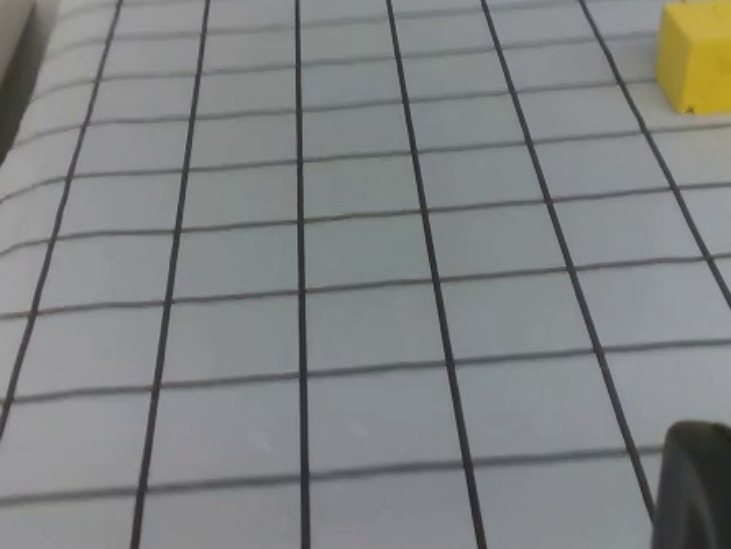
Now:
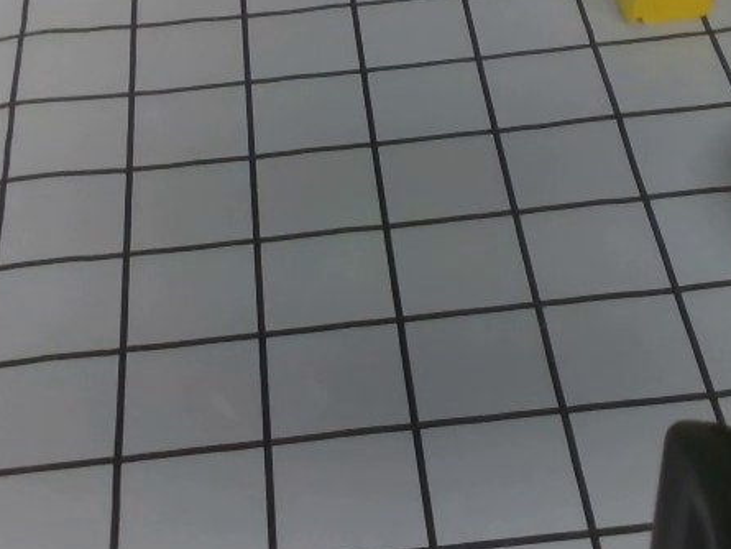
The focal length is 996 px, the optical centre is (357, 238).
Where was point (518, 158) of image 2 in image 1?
[572, 223]
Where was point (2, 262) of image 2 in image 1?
[42, 307]
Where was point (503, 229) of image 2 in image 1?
[559, 284]
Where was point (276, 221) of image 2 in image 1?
[322, 275]
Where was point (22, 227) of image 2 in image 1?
[65, 280]
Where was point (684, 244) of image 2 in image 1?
out of view
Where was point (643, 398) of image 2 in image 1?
hidden
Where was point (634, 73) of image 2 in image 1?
[689, 153]
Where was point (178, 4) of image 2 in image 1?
[236, 102]
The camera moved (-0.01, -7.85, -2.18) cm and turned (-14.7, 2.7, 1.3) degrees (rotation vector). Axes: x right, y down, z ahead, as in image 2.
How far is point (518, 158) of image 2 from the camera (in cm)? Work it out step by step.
In image 1: (572, 223)
Lens distortion: small
Without the rotation = (572, 223) rotated by (14.7, -2.7, -1.3) degrees = (527, -43)
Parallax in y = -43 - 158 = -201 px
Pixels from centre = -43 - 238 = -281 px
Depth = (focal length * move down - pixels from centre * move ahead) / parallax = (996 * (-7.85) - (-281) * (-2.18)) / (-201) = (-7818.6 - 612.58) / (-201) = -8431.18 / (-201) = 41.9 cm
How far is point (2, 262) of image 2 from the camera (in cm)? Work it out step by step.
In image 1: (42, 307)
Lens distortion: small
Without the rotation = (42, 307) rotated by (14.7, -2.7, -1.3) degrees = (-17, 56)
Parallax in y = 56 - 262 = -206 px
Pixels from centre = 56 - 238 = -182 px
Depth = (focal length * move down - pixels from centre * move ahead) / parallax = (996 * (-7.85) - (-182) * (-2.18)) / (-206) = (-7818.6 - 396.76) / (-206) = -8215.36 / (-206) = 39.9 cm
